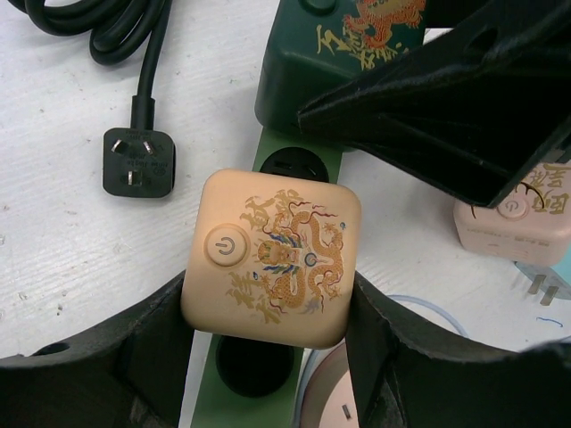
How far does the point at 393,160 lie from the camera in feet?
0.445

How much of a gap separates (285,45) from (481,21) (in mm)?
61

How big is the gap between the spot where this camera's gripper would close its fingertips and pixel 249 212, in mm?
41

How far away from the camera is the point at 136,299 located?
0.186 meters

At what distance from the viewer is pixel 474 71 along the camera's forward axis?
0.079 meters

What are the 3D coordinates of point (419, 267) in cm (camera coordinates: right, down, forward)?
(8.5, 3.4, 22.9)

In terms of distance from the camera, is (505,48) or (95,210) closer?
(505,48)

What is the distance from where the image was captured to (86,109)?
192 millimetres

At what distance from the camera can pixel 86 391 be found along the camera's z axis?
63 millimetres

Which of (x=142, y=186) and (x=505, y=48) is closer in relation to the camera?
(x=505, y=48)

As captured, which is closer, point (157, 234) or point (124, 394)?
point (124, 394)

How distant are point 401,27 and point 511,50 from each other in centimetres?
7.0

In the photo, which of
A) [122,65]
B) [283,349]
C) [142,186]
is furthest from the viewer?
[122,65]

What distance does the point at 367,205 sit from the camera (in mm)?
226

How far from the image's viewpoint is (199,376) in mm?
188

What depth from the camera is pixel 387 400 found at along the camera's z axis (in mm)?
84

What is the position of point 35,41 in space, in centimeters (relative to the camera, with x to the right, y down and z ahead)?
(-14.1, -9.7, 19.0)

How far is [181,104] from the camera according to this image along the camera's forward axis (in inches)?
8.08

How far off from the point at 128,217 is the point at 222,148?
66mm

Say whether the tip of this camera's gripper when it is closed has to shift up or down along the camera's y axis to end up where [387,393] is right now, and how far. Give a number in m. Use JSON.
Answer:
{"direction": "down", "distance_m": 0.019}

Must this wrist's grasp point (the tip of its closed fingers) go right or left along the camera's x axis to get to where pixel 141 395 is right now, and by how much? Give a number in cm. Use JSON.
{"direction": "left", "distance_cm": 2.9}

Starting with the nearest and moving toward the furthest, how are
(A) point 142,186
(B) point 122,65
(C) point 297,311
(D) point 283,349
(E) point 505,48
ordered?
(E) point 505,48 < (C) point 297,311 < (D) point 283,349 < (A) point 142,186 < (B) point 122,65

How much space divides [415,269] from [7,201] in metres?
0.237

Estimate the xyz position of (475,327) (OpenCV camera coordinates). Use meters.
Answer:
(0.124, 0.075, 0.233)

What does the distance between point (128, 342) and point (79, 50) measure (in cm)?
18.8

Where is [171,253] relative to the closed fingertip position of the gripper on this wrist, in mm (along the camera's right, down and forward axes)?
(-58, -4, 45)

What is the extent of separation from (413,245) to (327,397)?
11.0 cm
